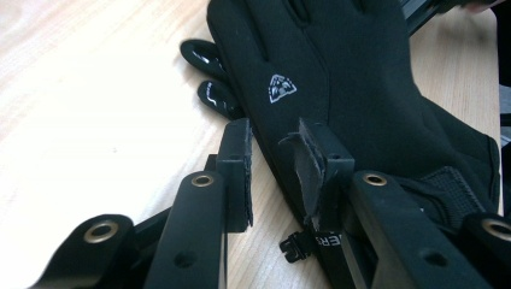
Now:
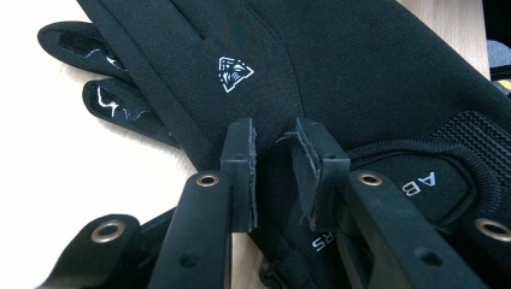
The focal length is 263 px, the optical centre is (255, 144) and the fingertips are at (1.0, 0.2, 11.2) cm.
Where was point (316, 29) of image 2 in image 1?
[358, 66]
